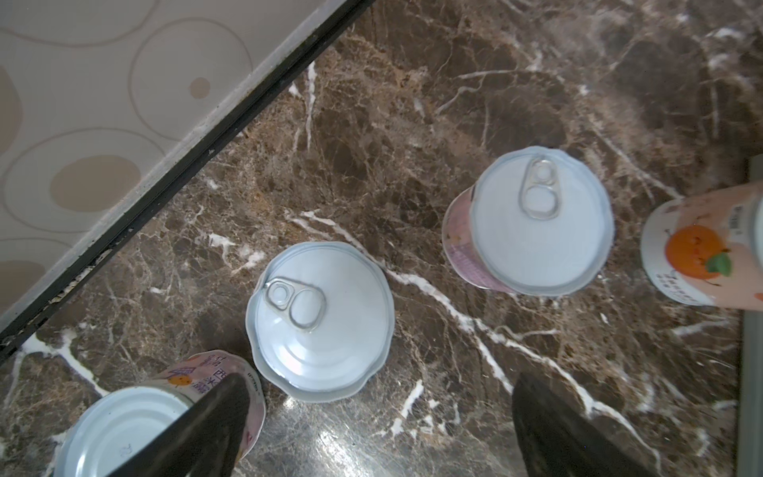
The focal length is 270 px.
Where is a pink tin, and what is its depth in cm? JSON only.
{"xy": [533, 223], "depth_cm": 14.2}
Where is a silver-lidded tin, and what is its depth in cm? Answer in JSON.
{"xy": [320, 320], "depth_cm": 13.6}
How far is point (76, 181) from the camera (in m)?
0.208
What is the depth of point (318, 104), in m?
0.212
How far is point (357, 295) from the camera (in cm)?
13.8
